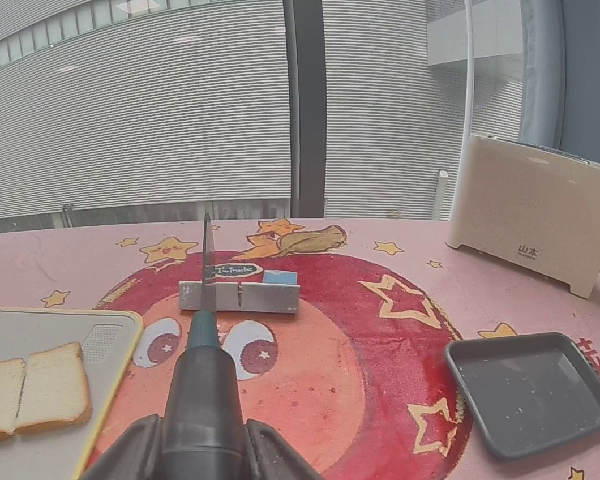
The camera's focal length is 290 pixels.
Prompt: Find the distance between the point at [54, 52] and the knife at [205, 334].
Response: 1120 millimetres.

Prompt: Guess how far the knife at [205, 334] is from the lens.
Response: 90 millimetres.

Prompt: What distance separates the bread at [29, 393] from the camera?
Response: 133 millimetres.

Prompt: Estimate the camera's range to the point at [402, 258].
Response: 398 millimetres.

Prompt: Which has more distance from the camera: the point at [38, 177] or the point at [54, 52]?
Response: The point at [38, 177].

